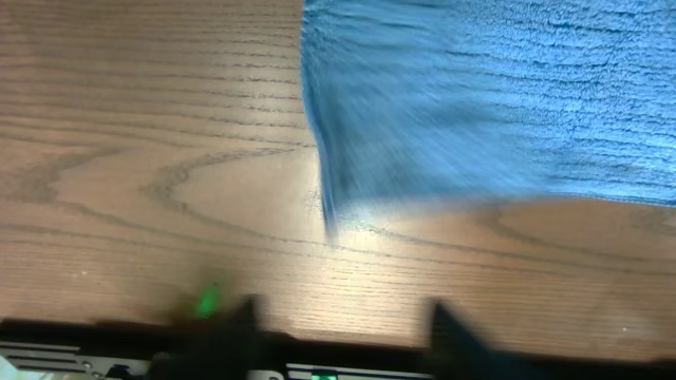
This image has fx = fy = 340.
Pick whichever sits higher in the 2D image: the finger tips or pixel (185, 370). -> The finger tips
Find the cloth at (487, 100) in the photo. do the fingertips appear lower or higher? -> Lower
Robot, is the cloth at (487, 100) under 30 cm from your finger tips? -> Yes
